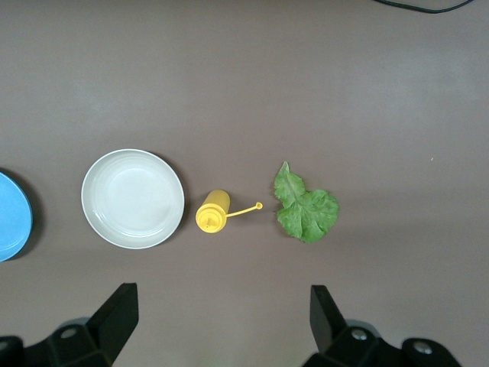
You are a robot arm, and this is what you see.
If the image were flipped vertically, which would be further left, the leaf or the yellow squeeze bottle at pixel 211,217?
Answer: the yellow squeeze bottle
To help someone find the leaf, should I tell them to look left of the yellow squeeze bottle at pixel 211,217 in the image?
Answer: no
